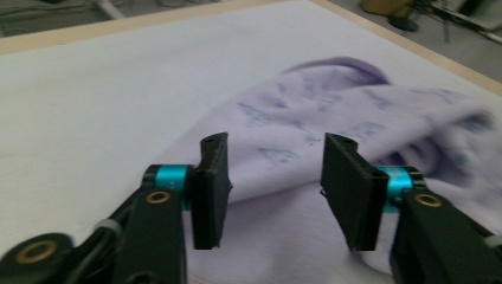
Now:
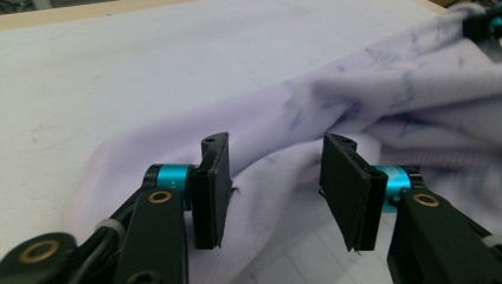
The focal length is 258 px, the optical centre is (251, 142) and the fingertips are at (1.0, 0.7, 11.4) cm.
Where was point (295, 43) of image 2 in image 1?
[245, 65]
